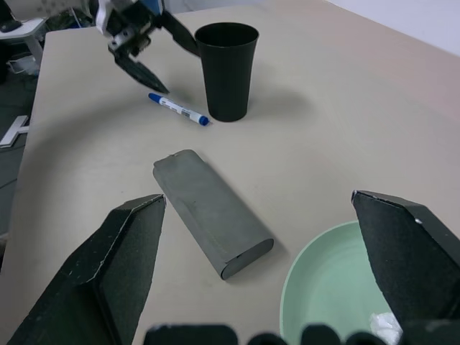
From this photo, how wide is the grey case at (x=231, y=235)?
A. 3.3 inches B. 2.3 inches C. 7.0 inches D. 4.8 inches
Answer: B
Which is the far one, the blue-capped marker at (x=197, y=118) or the grey case at (x=231, y=235)?
A. the blue-capped marker B. the grey case
Answer: A
If I'm looking through this camera, how far away is the black cup at (x=228, y=95)?
A. 14.7 inches B. 25.3 inches
Answer: A
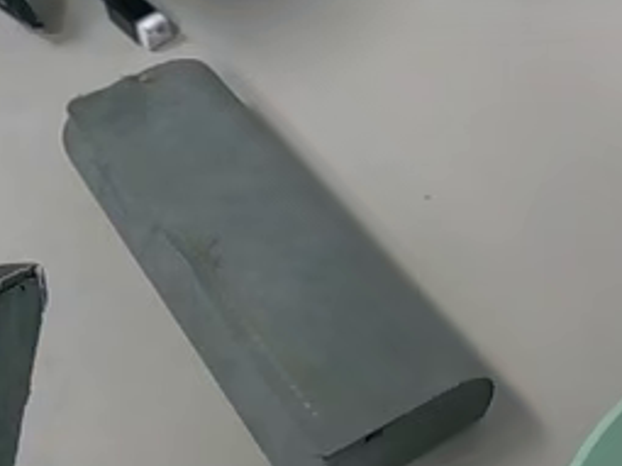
If I'm looking through this camera, how far away is the grey case at (x=330, y=354)?
A. 20.0 inches B. 9.8 inches C. 4.8 inches D. 2.4 inches
Answer: B
